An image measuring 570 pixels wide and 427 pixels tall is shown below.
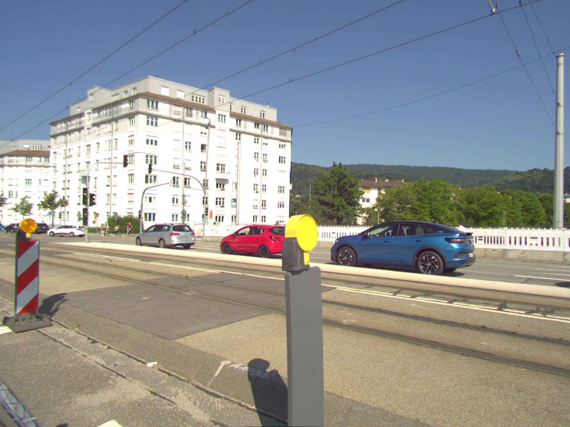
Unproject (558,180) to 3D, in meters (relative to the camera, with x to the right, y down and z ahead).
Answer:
(13.36, -1.56, 17.50)

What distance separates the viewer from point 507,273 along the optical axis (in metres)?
11.5

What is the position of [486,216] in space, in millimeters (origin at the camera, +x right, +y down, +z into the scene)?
(39162, 478, 69444)

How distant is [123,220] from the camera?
50.9m

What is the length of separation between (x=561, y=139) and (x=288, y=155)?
177 feet

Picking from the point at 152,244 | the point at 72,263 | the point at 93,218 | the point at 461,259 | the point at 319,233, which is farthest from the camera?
the point at 93,218

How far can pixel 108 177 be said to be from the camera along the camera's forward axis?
5636 cm

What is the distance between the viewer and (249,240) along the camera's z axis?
1572 cm

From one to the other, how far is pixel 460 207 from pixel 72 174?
236ft

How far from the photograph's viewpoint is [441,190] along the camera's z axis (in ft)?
216

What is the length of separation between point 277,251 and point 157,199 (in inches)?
1692

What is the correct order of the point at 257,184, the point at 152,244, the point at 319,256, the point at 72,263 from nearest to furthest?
the point at 72,263 < the point at 319,256 < the point at 152,244 < the point at 257,184

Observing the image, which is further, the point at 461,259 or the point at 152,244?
the point at 152,244

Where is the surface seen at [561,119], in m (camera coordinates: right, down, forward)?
(13.52, -4.47, 17.49)

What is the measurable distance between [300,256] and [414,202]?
1820 inches

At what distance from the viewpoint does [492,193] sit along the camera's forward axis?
75892mm

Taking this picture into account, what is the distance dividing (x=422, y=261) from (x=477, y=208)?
64787mm

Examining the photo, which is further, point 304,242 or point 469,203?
point 469,203

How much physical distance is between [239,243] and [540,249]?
13.2 meters

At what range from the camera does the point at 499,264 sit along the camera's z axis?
14447mm

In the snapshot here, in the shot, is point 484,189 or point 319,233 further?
point 484,189

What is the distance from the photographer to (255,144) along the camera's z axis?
6460cm

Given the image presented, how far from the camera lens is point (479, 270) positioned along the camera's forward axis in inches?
480
